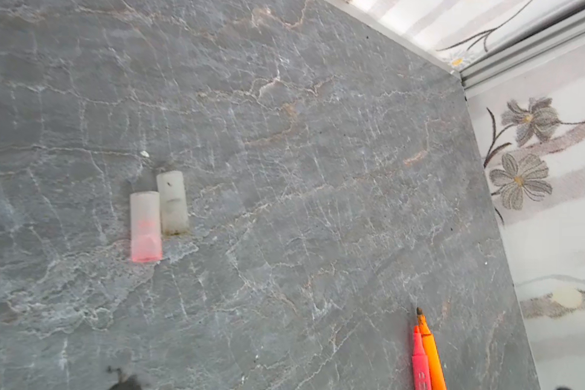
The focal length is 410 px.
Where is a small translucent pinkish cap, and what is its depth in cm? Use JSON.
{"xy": [146, 199], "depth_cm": 22.9}
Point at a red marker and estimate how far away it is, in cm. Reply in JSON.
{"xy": [420, 368], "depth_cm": 38.6}
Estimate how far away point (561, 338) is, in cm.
69.8
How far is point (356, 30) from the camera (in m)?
0.497
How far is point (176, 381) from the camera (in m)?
0.227
